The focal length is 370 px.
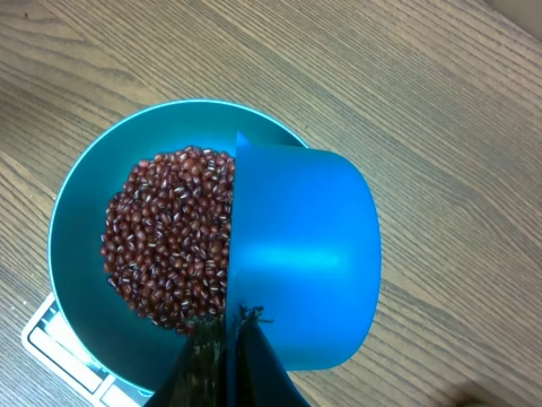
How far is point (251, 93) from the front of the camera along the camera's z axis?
0.317 metres

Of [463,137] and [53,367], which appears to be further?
[463,137]

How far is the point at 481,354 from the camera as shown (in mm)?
324

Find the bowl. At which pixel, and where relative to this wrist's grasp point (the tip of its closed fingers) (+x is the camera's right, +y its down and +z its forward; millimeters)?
(72,242), offset (-108, -11, 112)

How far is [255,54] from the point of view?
0.321m

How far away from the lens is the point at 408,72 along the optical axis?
0.337m

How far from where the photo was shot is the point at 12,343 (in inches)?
10.79

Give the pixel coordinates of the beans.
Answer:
(166, 242)

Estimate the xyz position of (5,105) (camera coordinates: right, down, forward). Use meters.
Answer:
(-0.225, -0.083, 0.288)

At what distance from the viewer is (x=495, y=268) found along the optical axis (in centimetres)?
33.2

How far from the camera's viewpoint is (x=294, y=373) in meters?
0.302

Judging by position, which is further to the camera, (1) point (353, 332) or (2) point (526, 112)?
(2) point (526, 112)

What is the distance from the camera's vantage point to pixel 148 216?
9.30 inches

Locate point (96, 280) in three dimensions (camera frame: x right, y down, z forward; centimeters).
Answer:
(-11.1, 4.9, 22.3)

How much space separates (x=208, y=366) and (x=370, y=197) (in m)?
0.073

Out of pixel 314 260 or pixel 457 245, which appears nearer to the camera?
pixel 314 260

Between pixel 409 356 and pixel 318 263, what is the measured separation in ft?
0.854

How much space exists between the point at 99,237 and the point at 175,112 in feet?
0.320

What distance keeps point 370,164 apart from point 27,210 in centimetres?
29.2

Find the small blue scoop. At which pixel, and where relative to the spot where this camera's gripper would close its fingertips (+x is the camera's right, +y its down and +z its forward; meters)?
(302, 254), offset (0.018, -0.020, 0.008)
